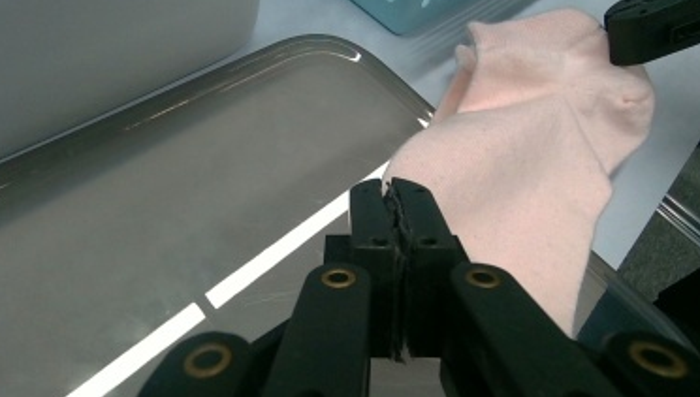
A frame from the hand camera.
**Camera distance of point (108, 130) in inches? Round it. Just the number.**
6

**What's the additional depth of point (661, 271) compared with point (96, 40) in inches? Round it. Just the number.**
35

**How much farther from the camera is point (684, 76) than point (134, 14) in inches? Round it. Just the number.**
5

